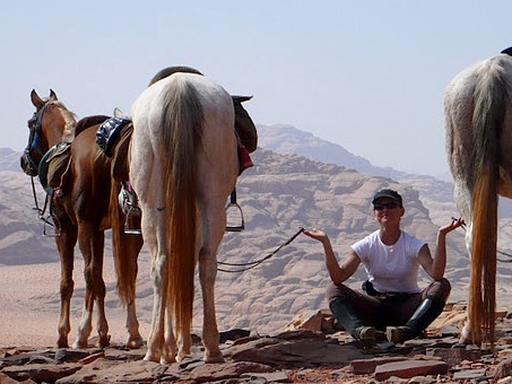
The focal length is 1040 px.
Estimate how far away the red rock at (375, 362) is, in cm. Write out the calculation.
Edges: (349, 364), (407, 359)
Actual size: about 39.8 cm
Size in pixels = sqrt((407 - 349)^2 + (364 - 359)^2) = 58 px
Distance from the camera = focal length * actual size / size in pixels = 1040 * 39.8 / 58 = 713.7 cm
